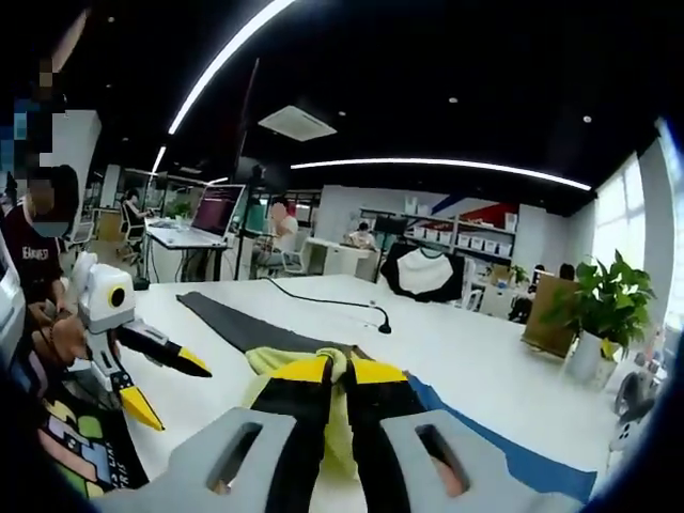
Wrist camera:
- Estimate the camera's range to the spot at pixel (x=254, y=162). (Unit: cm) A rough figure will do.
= 208
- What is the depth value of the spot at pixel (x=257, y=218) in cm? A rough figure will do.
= 199
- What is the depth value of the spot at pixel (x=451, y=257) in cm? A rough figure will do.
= 113
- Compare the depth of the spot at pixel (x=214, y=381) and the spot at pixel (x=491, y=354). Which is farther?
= spot at pixel (x=491, y=354)
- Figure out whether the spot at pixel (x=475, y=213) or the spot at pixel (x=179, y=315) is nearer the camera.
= spot at pixel (x=179, y=315)
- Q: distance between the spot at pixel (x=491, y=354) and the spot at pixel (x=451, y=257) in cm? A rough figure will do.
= 73
